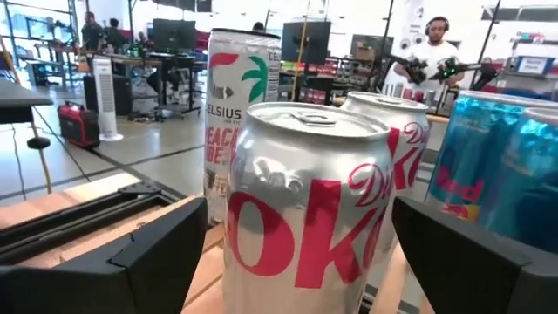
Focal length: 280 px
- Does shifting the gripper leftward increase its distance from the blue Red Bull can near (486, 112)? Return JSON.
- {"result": true}
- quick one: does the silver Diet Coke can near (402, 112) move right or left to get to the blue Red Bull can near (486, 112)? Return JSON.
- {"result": "right"}
